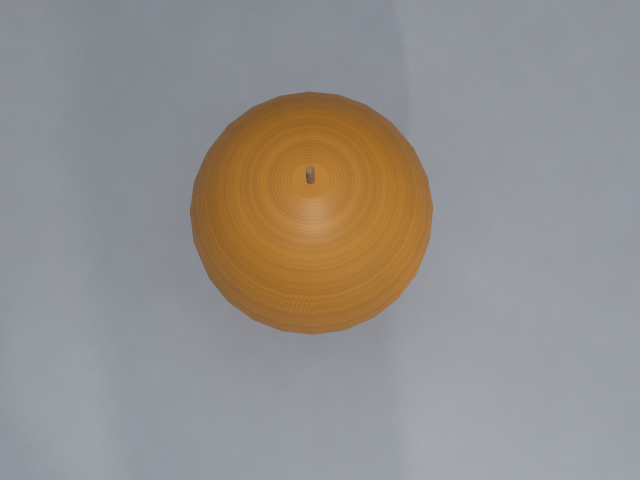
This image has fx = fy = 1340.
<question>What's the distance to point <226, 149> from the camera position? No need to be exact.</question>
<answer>Around 41 centimeters.</answer>
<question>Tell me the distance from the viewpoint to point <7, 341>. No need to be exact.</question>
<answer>Around 46 centimeters.</answer>
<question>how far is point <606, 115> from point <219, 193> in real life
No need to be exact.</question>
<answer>Around 15 centimeters.</answer>
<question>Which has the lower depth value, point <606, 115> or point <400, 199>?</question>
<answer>Point <400, 199>.</answer>
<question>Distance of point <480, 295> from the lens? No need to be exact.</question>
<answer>Around 46 centimeters.</answer>
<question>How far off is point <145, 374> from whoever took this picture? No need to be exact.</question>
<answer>Around 45 centimeters.</answer>
